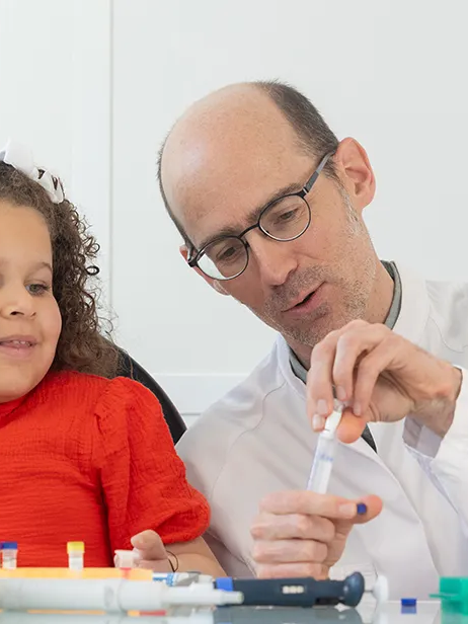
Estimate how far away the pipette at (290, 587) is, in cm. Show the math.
Edges: (217, 588), (386, 581)
Physical size ≈ 13.1 cm
Apparent size = √((386 − 217)² + (588 − 581)²) = 169 px
Focal length ≈ 2840 px
Depth = focal length × physical size ÷ apparent size = 2840 × 13.1 ÷ 169 = 220.1 cm
